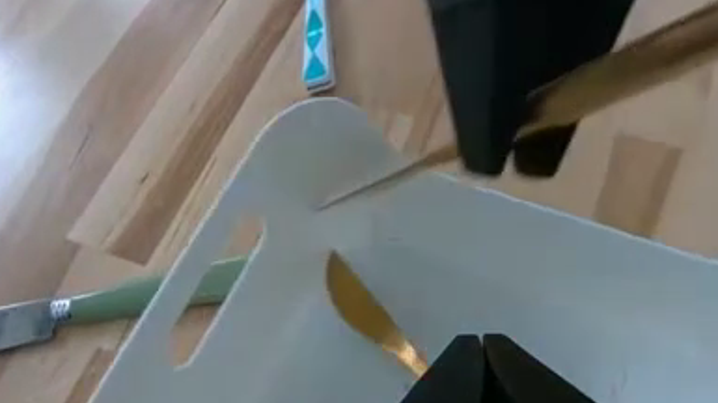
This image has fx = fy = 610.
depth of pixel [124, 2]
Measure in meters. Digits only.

0.375

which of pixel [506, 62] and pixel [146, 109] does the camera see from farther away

pixel [146, 109]

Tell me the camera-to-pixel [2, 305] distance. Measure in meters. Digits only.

0.279

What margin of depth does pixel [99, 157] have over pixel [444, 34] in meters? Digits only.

0.182

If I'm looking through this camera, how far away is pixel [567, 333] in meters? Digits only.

0.229

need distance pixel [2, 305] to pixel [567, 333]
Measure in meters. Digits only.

0.243

